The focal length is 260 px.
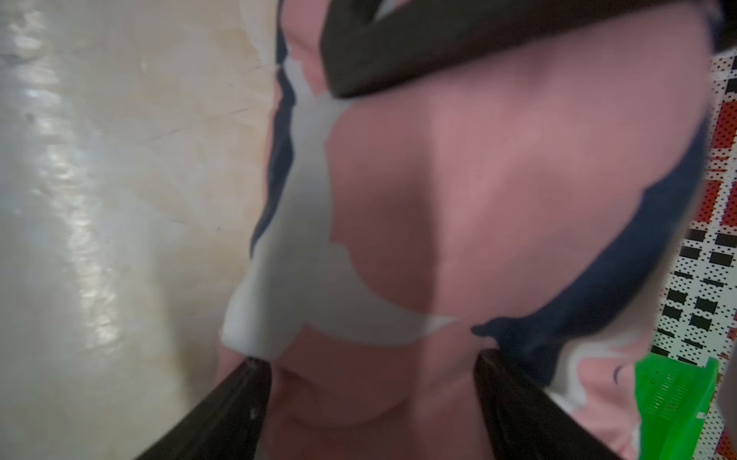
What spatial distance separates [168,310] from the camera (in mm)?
102

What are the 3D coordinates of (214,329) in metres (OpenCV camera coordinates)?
(-0.067, 0.041, 0.112)

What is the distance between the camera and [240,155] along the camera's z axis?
10.5 cm

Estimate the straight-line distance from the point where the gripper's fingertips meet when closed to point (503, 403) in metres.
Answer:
0.044

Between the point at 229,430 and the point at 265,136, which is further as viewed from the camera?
the point at 265,136

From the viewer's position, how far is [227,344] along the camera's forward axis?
0.309ft

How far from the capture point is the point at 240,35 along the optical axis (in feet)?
0.321

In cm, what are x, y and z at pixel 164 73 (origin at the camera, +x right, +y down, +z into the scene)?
(-7.1, -5.0, 8.9)

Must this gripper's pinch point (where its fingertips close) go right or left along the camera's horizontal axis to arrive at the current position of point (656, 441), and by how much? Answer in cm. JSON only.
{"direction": "right", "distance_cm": 31.1}

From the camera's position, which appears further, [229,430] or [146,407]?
[146,407]

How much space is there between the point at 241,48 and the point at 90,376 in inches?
4.97

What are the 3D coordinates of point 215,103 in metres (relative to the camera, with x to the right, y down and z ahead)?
(-0.059, -0.044, 0.098)

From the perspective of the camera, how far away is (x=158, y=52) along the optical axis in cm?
8.7

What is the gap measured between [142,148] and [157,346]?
0.071 m

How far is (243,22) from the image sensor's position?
98 millimetres

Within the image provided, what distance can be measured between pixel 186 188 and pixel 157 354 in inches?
2.49

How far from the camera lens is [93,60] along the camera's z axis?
0.080 meters

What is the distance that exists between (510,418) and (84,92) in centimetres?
16.1

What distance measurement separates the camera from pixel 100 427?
0.320 feet

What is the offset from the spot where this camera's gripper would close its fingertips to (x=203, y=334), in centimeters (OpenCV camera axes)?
(-7.2, -0.8, 1.5)

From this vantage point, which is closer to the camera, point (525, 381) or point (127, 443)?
point (525, 381)

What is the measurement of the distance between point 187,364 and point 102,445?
3.7 centimetres

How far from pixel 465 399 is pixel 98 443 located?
0.459 feet

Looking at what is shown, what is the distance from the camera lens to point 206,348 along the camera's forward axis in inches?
4.40

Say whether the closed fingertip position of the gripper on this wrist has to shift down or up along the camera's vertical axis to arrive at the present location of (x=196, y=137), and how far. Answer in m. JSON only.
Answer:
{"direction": "up", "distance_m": 0.082}
